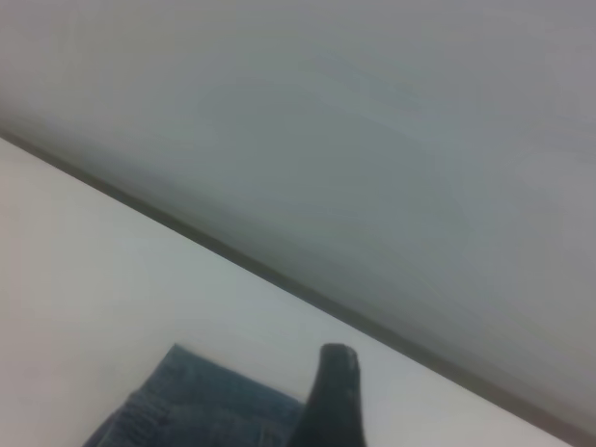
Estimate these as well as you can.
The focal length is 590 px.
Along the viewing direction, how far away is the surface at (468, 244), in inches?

24.5 inches

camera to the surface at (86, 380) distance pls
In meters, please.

0.669 meters

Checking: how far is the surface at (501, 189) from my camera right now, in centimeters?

54.9 centimeters

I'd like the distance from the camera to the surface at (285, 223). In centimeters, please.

75.4 centimeters

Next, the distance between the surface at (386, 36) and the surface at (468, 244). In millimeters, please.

244 millimeters

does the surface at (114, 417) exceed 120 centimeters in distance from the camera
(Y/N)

N

